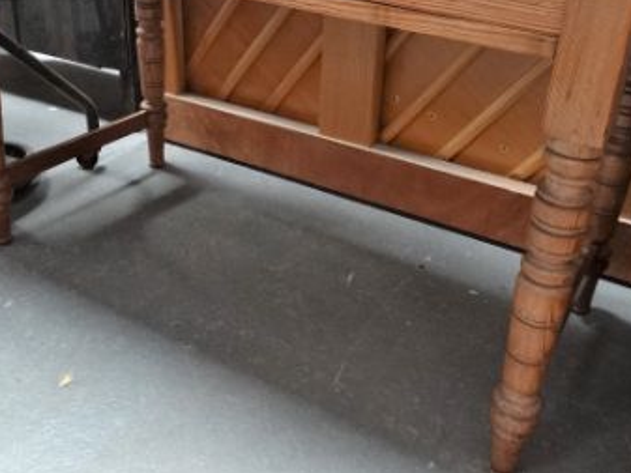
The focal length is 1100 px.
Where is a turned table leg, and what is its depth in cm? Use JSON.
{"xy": [616, 171], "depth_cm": 179.8}
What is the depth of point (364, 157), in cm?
235.8
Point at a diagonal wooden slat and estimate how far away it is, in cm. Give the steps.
Pixel: (491, 113)
Opposite edges: (439, 157), (549, 62)
Apparent size = sqrt((549 - 439)^2 + (157 - 62)^2) = 145 px
True size: about 29.4 cm
Depth = focal length * true size / apparent size = 1100 * 29.4 / 145 = 223.0 cm
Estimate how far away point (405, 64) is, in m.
2.279
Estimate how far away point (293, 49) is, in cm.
243.7
